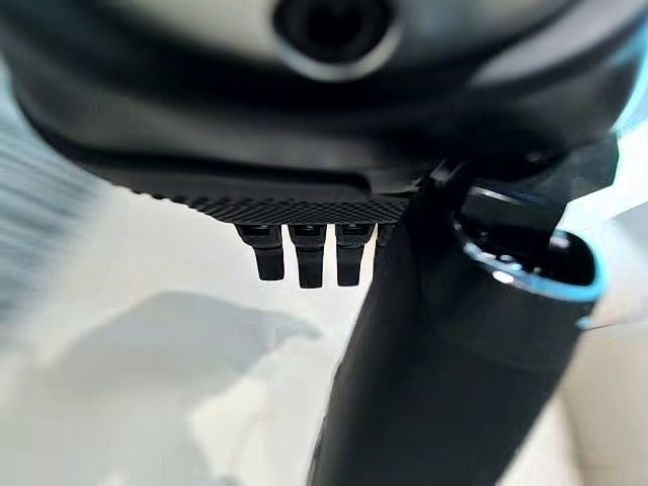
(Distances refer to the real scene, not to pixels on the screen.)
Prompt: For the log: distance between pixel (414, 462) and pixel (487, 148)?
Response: approx 7.4 centimeters

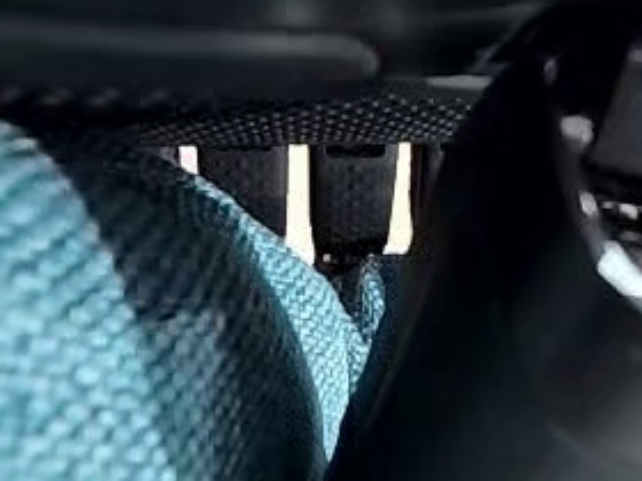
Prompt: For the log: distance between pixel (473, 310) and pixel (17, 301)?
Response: approx 4.2 centimeters

